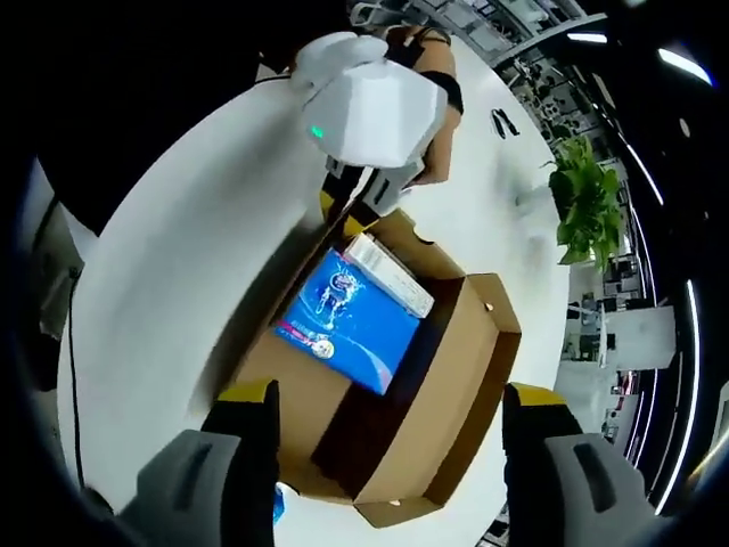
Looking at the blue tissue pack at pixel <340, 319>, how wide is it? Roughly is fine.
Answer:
4 inches or so.
